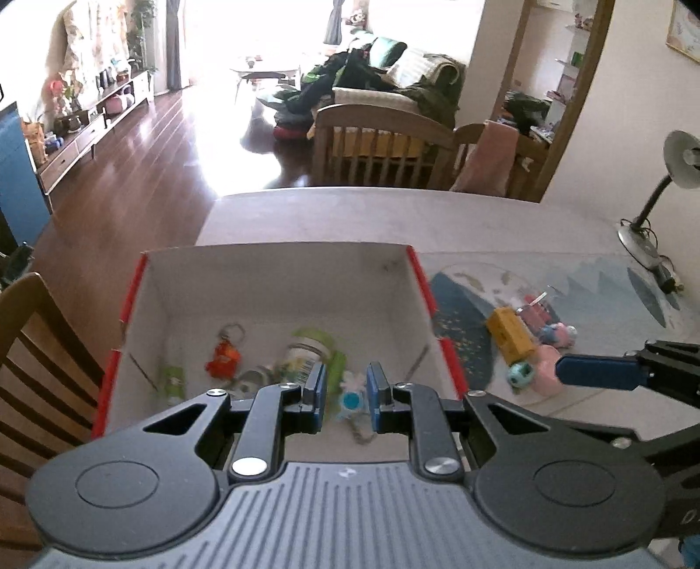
From the lens, point 208,451 is about 2.8 inches away.
From the lens, point 365,97 is about 63.2 inches away.
From the lens, point 464,153 is about 41.0 inches away.
From the lens, point 182,53 is about 112.9 inches away.
